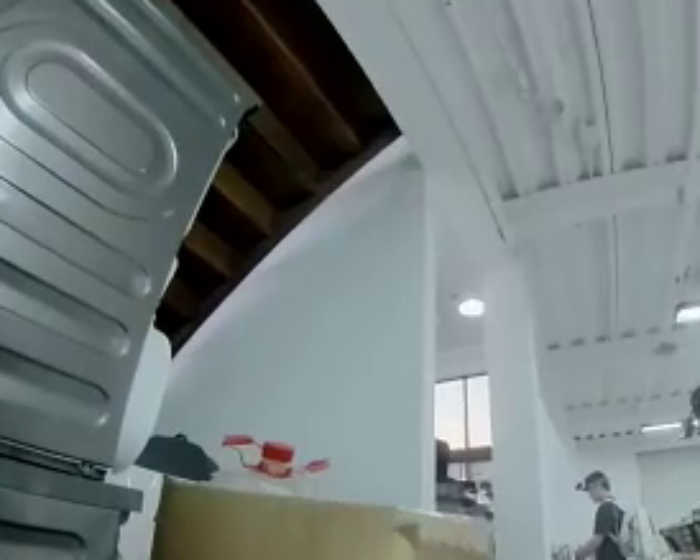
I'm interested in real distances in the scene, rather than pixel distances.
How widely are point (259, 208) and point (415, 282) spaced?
81.6 cm

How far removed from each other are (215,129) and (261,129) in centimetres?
90.0

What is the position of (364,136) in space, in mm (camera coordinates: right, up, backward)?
(51, 645, -1812)

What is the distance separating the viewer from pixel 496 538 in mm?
1394

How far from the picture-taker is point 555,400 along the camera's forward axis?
12.666ft

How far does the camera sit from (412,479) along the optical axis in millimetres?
984

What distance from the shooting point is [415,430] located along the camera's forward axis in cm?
107.0

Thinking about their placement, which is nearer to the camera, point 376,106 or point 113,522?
point 113,522

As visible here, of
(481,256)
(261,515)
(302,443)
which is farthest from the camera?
(481,256)

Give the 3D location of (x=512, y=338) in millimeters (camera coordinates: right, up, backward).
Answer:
(872, -286, -1963)

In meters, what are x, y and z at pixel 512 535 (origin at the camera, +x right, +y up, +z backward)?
(0.718, -1.128, -1.361)

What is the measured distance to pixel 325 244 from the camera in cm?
186.0

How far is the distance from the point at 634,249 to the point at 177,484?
2.762 m

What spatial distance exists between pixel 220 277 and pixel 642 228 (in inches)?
95.21

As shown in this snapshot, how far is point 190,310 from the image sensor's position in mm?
1887

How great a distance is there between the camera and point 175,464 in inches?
42.49

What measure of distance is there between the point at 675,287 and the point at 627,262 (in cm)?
56.9

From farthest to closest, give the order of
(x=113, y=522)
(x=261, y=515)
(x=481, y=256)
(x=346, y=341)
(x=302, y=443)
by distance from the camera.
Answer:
1. (x=481, y=256)
2. (x=346, y=341)
3. (x=302, y=443)
4. (x=261, y=515)
5. (x=113, y=522)

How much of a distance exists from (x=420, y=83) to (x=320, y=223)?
31.28 inches

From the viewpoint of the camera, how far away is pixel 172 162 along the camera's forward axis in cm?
66.4

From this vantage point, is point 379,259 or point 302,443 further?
point 379,259

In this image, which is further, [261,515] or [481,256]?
[481,256]

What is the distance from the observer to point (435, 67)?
4.717ft
